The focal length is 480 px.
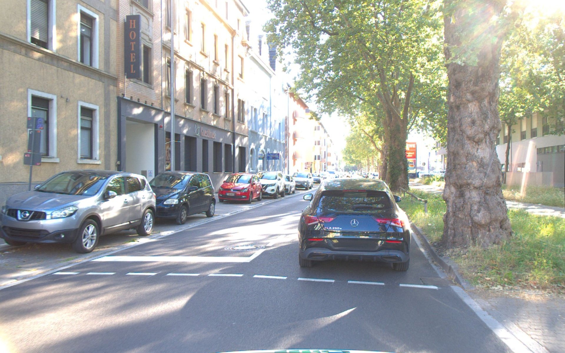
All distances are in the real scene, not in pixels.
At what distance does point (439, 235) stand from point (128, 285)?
6489 millimetres

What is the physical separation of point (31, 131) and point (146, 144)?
8422 mm

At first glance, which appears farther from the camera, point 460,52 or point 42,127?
point 42,127

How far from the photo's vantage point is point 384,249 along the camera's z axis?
668 cm

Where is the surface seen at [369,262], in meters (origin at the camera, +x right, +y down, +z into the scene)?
(1.24, 1.27, 7.12)

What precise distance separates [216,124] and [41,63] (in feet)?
57.0

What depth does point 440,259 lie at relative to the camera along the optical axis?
847cm

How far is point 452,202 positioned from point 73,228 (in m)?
7.26

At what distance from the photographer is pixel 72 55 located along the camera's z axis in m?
16.6

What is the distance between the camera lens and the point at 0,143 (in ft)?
43.8

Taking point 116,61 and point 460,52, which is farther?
point 116,61

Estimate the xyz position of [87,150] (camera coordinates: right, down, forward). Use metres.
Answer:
(-7.51, -0.84, 17.88)

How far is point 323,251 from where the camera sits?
673 centimetres

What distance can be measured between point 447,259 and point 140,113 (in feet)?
53.8

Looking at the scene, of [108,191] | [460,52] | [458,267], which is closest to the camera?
[458,267]

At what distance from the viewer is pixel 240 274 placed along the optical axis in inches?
286

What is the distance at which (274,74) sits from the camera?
50.1m

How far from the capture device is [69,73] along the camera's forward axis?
1639cm

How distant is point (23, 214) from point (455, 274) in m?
7.82

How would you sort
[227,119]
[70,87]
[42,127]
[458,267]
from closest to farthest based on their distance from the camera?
[458,267], [42,127], [70,87], [227,119]

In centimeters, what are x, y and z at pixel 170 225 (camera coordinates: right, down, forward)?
(-355, 151, 1447)

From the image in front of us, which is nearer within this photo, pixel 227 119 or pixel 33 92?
pixel 33 92

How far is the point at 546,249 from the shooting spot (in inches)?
304
